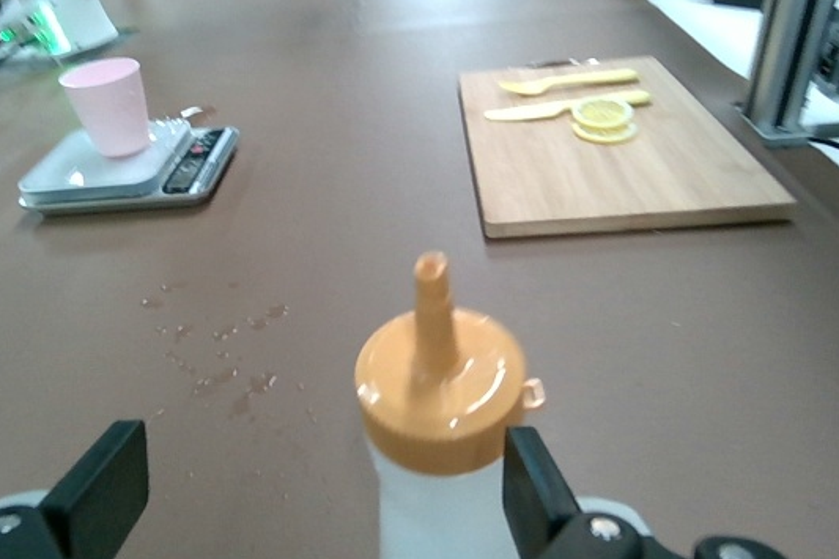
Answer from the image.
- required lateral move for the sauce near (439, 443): right
